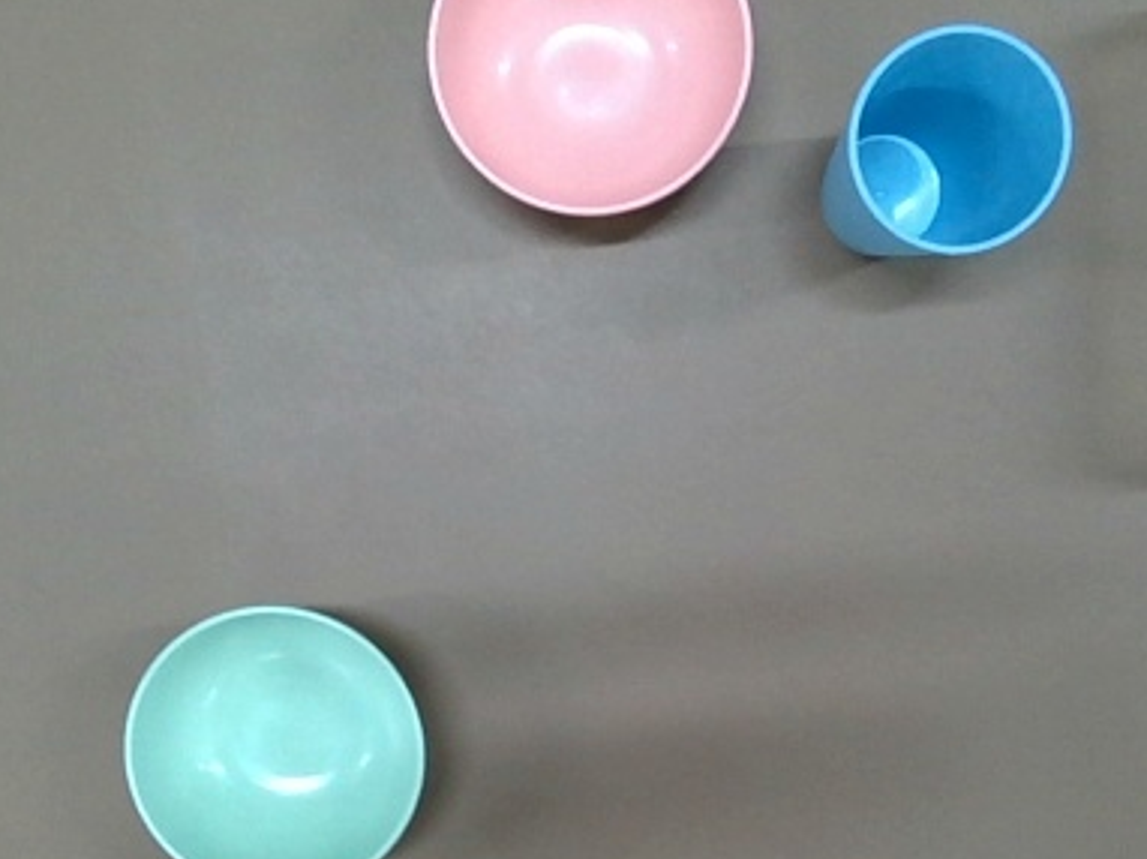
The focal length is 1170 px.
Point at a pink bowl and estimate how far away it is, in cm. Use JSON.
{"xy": [593, 13], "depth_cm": 51.7}
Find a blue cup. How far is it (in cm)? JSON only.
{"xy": [953, 151], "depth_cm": 51.0}
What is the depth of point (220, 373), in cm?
55.7
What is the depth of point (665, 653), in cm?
56.6
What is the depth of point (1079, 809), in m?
0.568
